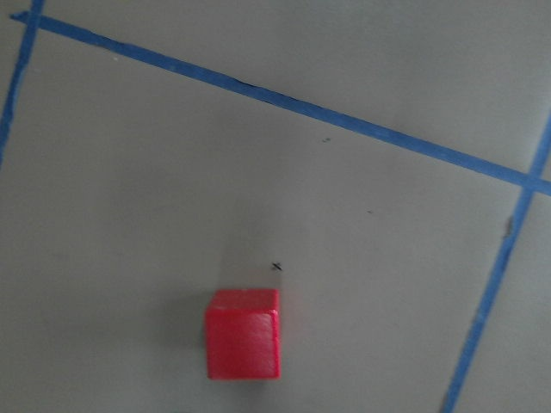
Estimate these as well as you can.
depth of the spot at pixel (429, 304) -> About 31.6 cm.
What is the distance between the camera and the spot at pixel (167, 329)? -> About 32.1 cm.
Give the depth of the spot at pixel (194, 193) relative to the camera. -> About 31.1 cm.
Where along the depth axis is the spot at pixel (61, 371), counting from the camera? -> About 32.5 cm.
